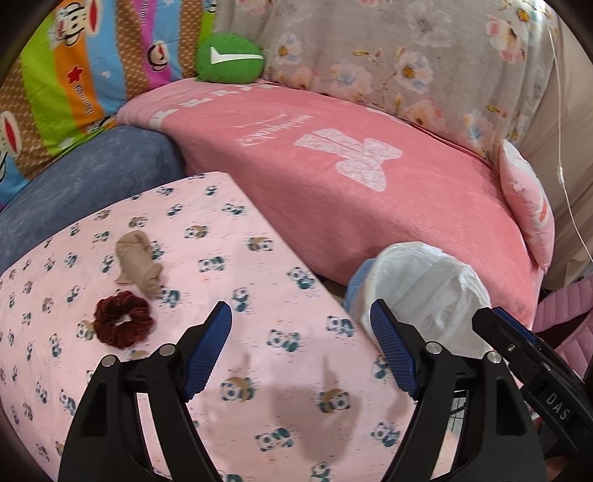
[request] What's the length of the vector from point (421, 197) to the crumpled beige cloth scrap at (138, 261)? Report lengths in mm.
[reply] 493 mm.
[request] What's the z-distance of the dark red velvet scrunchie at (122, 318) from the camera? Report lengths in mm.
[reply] 196 mm.
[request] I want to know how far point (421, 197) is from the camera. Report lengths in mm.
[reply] 414 mm.
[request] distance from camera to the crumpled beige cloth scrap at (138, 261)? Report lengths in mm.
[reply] 220 mm.
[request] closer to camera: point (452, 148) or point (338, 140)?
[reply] Point (338, 140).
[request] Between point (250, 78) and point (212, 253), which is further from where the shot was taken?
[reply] Point (250, 78).
